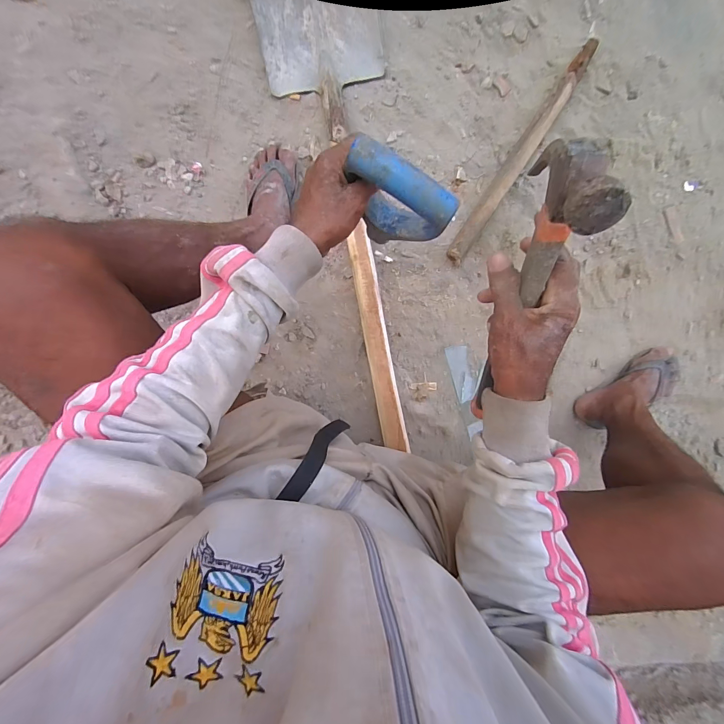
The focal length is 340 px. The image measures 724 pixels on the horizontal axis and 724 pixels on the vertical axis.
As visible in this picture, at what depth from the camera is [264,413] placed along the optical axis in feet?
1.47

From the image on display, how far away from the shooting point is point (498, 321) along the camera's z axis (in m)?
0.30

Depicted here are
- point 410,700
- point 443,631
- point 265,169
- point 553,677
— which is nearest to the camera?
point 410,700

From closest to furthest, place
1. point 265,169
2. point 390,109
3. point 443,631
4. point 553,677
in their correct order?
point 443,631 < point 553,677 < point 265,169 < point 390,109

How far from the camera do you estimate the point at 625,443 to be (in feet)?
1.74

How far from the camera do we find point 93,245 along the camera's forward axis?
0.32 m

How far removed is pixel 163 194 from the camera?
2.174 feet

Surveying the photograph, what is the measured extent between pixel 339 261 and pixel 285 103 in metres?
0.33

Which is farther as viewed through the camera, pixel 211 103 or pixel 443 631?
pixel 211 103

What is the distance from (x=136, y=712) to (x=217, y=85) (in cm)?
90.5

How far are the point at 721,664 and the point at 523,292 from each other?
109.8 cm

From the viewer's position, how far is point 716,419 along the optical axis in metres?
0.78

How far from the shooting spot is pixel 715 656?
776 mm

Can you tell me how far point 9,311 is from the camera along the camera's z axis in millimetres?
248

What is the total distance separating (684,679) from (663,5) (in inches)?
55.32

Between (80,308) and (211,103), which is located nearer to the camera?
(80,308)

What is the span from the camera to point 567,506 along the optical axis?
385 mm

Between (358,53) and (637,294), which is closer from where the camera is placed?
(358,53)

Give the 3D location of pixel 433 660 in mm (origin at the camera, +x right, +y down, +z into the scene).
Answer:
(37, 153, 174)

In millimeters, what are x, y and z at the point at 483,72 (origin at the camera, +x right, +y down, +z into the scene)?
(253, -602, 705)

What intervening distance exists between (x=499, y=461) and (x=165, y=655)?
0.867 ft

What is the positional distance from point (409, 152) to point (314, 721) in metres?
0.82

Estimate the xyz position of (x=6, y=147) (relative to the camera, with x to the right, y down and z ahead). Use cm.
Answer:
(-65.2, -39.4, 62.2)
